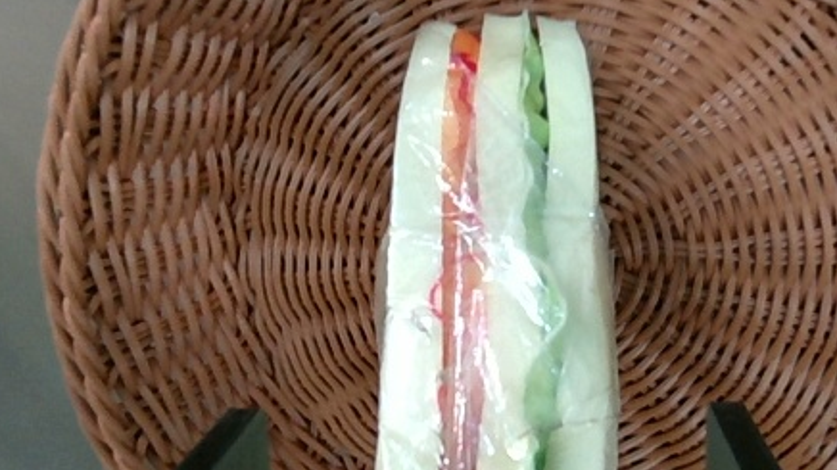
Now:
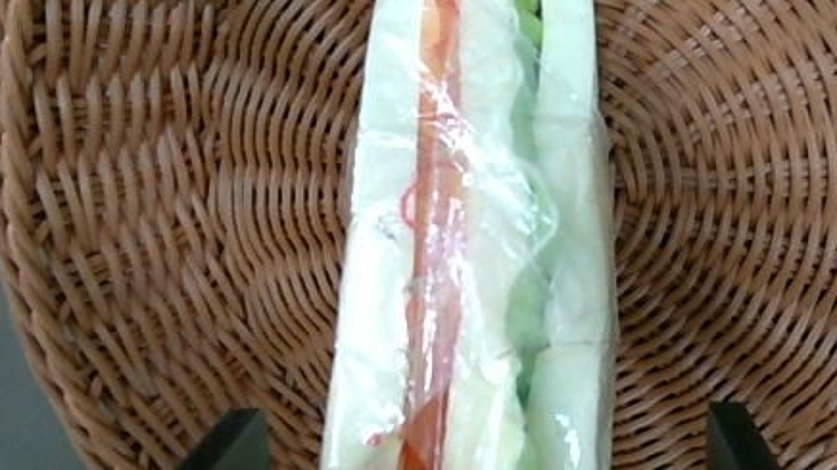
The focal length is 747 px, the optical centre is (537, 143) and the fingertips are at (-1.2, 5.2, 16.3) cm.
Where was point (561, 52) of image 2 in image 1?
[566, 154]
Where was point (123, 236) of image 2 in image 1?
[164, 304]
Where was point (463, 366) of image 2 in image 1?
[489, 445]
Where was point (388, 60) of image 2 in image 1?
[414, 162]
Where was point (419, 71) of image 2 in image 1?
[441, 173]
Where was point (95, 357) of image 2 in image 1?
[139, 417]
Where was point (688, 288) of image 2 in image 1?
[681, 347]
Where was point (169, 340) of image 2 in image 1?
[205, 398]
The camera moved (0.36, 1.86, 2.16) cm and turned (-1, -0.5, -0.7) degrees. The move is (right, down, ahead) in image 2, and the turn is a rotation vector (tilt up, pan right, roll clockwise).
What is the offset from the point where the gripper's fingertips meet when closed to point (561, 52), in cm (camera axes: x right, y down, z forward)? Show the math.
In image 1: (566, 154)
Lens distortion: small
Without the rotation = (566, 154) rotated by (1, 0.5, 0.7) degrees = (572, 141)
Disparity in y = 141 − 52 = 89 px
Pixels from centre = 141 − 143 = -2 px
Depth = (focal length × move down − pixels from centre × move ahead) / disparity = (747 × 1.86 − (-2) × 2.16) / 89 = (1389.42 − (-4.32)) / 89 = 1393.74 / 89 = 15.7 cm
Right of the camera = (x − centre x) × depth / focal length = (561 − 537) × 15.7 / 747 = 0.5 cm
Down from the camera = (y − centre y) × depth / focal length = (52 − 143) × 15.7 / 747 = -1.9 cm
Offset = (right, down, depth) − fingertips = (0.5, -1.9, 15.7) − (-1.2, 5.2, 16.3) = (1.7, -7.1, -0.6) cm
If I closed now, would that point be between the fingertips? no
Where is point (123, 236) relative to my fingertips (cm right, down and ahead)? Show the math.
In image 1: (164, 304)
Lens distortion: small
Without the rotation = (164, 304) rotated by (1, 0.5, 0.7) degrees = (172, 285)
Disparity in x = 172 − 123 = 49 px
Pixels from centre = 172 − 537 = -365 px
Depth = (focal length × move right − pixels from centre × move ahead) / disparity = (747 × 0.36 − (-365) × 2.16) / 49 = (268.92 − (-788.4)) / 49 = 1057.32 / 49 = 21.6 cm
Right of the camera = (x − centre x) × depth / focal length = (123 − 537) × 21.6 / 747 = -12.0 cm
Down from the camera = (y − centre y) × depth / focal length = (236 − 143) × 21.6 / 747 = 2.7 cm
Offset = (right, down, depth) − fingertips = (-12.0, 2.7, 21.6) − (-1.2, 5.2, 16.3) = (-10.8, -2.5, 5.3) cm
If I closed now, would that point be between the fingertips? no
